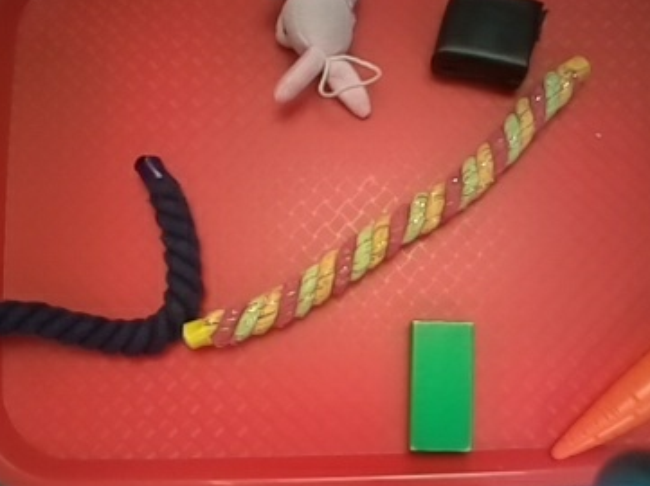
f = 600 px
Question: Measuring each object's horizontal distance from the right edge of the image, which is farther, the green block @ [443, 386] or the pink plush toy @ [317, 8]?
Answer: The pink plush toy

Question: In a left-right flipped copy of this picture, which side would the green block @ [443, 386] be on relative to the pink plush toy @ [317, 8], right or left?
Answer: Left

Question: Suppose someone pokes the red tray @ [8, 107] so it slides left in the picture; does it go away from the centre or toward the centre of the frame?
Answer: Away from the centre

